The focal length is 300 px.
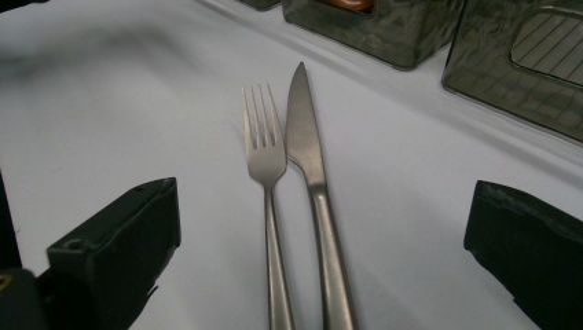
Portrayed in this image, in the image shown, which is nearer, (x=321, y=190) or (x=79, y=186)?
(x=321, y=190)

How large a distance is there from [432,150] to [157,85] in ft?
0.714

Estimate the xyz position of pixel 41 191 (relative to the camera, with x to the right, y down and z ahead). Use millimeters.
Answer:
(-160, 17, 190)

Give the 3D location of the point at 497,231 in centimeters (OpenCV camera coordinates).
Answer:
(5.3, 1.7, 7.6)

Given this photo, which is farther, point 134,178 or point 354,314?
point 134,178

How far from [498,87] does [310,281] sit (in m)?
0.159

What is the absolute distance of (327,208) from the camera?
15.3 cm

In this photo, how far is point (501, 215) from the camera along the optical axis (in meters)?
0.075

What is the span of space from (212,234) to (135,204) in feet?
0.293

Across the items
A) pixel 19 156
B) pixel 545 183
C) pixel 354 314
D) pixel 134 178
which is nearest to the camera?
pixel 354 314

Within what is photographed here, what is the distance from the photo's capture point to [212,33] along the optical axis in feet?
0.980

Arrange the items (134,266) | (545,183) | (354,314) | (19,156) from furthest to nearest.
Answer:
(19,156) > (545,183) > (354,314) > (134,266)

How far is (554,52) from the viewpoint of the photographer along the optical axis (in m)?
0.150

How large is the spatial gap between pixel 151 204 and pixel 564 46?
195 millimetres

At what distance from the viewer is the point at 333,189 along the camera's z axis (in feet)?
0.530

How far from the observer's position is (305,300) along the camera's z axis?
5.00 inches

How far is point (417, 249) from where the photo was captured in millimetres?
134

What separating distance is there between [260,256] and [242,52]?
192 millimetres

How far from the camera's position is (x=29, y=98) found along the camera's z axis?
26.7 centimetres

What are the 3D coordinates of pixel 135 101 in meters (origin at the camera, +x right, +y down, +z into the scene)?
(-0.127, -0.052, 0.242)

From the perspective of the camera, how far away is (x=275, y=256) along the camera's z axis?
14.0cm

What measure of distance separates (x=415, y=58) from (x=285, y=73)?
9.7cm

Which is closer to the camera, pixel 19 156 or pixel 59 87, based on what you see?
pixel 19 156
